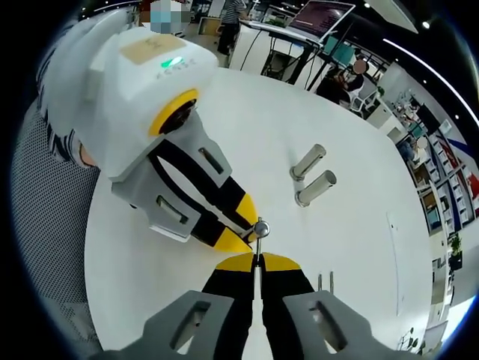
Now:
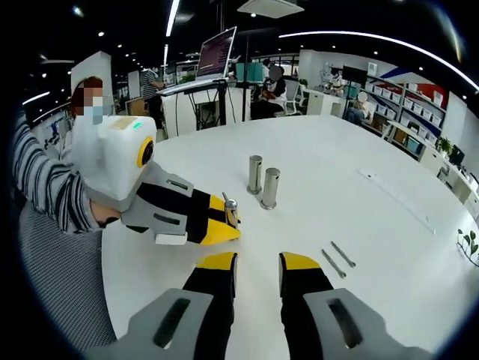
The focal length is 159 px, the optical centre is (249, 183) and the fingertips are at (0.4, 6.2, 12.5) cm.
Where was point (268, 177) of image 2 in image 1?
[321, 178]
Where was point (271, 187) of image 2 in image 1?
[318, 189]
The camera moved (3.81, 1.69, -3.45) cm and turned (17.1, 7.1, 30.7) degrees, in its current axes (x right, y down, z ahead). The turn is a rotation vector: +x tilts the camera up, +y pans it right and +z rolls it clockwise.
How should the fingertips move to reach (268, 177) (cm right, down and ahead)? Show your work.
Match in image 1: (321, 178)
Lens distortion: too large to triangulate
Depth ≈ 21.4 cm
Right of the camera = (x - centre x) × depth / focal length = (268 - 249) × 21.4 / 159 = 2.6 cm
Down from the camera = (y - centre y) × depth / focal length = (177 - 183) × 21.4 / 159 = -0.8 cm
From the fingertips = (right, down, depth) - fingertips = (2.6, -0.8, 21.4) - (0.4, 6.2, 12.5) = (2.2, -7.0, 8.9) cm
Between the fingers? no
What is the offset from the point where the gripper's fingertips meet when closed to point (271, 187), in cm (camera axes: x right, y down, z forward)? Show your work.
Match in image 1: (318, 189)
Lens distortion: too large to triangulate
Depth ≈ 22.0 cm
Right of the camera = (x - centre x) × depth / focal length = (271 - 249) × 22.0 / 159 = 3.0 cm
Down from the camera = (y - centre y) × depth / focal length = (187 - 183) × 22.0 / 159 = 0.6 cm
From the fingertips = (right, down, depth) - fingertips = (3.0, 0.6, 22.0) - (0.4, 6.2, 12.5) = (2.6, -5.6, 9.5) cm
Between the fingers? no
